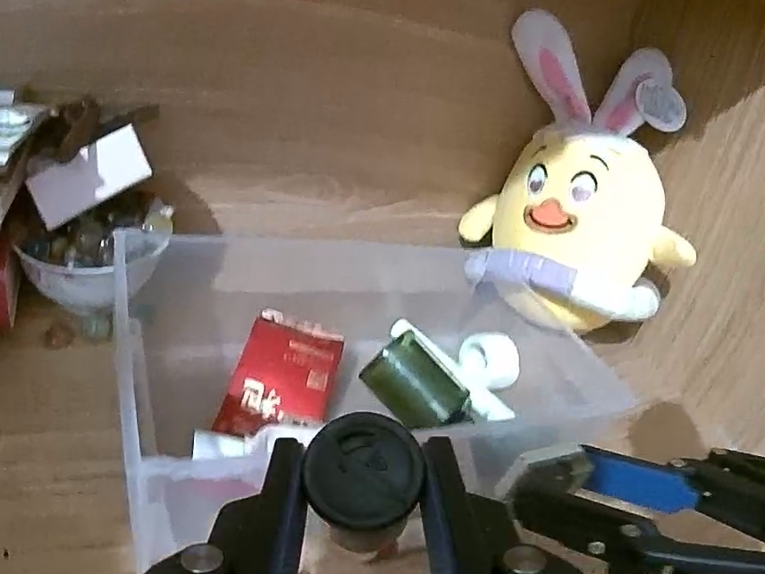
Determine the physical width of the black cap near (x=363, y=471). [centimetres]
The black cap near (x=363, y=471): about 2.4 centimetres.
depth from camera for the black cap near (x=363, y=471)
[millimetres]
Its depth is about 107 millimetres.
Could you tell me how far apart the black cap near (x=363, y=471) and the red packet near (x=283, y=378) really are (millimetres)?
About 198 millimetres, straight-line.
